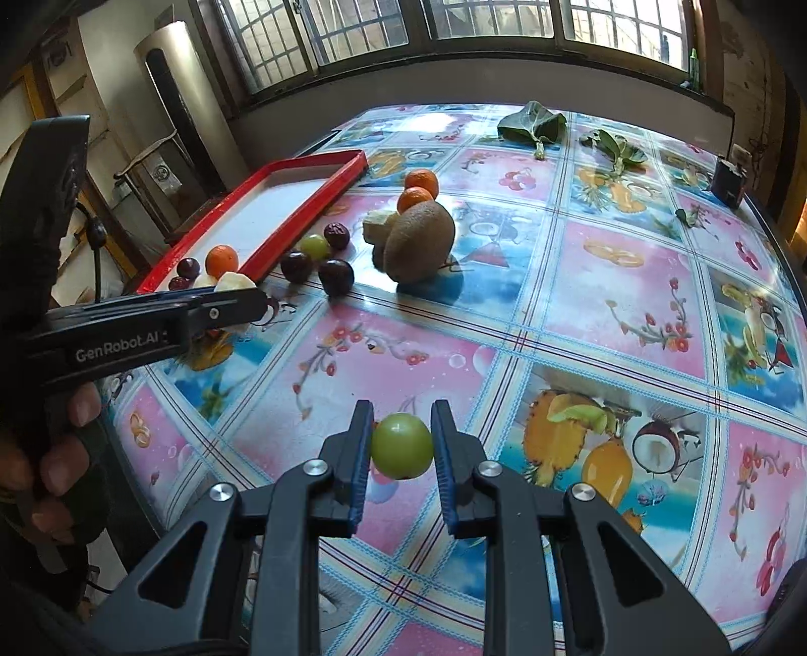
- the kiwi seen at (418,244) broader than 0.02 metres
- yes
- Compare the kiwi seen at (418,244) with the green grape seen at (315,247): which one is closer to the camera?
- the kiwi
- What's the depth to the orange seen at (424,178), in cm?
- 24.7 centimetres
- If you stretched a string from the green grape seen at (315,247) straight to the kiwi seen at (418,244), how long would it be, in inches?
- 4.0 inches
